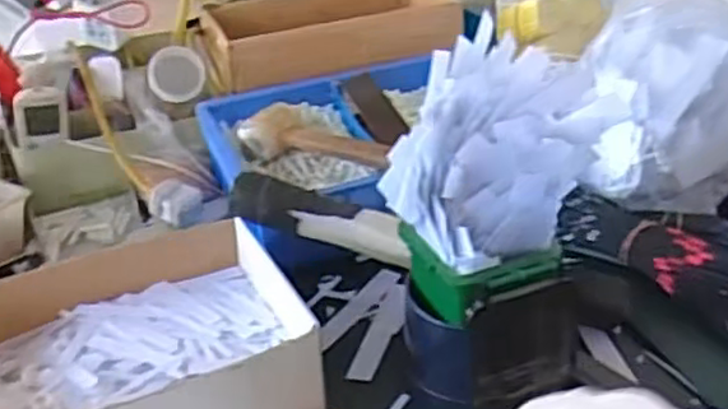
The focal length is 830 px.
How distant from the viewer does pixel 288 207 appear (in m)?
0.661

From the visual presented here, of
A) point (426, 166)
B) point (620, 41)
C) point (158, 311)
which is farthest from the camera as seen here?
point (620, 41)

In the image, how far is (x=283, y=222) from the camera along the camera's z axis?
67.0cm

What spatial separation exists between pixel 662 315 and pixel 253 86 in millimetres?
471

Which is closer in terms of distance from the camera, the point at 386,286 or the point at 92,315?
the point at 92,315

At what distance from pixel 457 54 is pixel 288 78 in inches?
13.71

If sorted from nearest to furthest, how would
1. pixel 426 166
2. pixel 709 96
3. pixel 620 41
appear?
pixel 426 166
pixel 709 96
pixel 620 41

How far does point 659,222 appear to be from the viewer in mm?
748

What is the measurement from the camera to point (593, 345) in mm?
665

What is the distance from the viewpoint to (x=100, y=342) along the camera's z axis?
605mm

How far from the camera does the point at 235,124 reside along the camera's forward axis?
0.850 m

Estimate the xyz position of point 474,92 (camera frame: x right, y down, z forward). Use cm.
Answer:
(7.0, -7.1, 53.6)

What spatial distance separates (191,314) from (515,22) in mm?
532

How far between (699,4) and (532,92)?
0.292 metres

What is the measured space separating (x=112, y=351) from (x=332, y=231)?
0.193 metres

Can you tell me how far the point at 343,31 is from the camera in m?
0.922

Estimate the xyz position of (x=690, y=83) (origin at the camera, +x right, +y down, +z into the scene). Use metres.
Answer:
(0.283, -0.105, 0.740)

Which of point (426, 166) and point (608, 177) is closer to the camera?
point (426, 166)

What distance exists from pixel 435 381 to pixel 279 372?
0.380ft

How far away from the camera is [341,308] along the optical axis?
2.340 ft

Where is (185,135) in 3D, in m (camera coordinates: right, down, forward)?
(-0.196, -0.076, 0.910)

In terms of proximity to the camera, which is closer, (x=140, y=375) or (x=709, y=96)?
(x=140, y=375)

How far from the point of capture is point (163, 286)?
2.215 feet
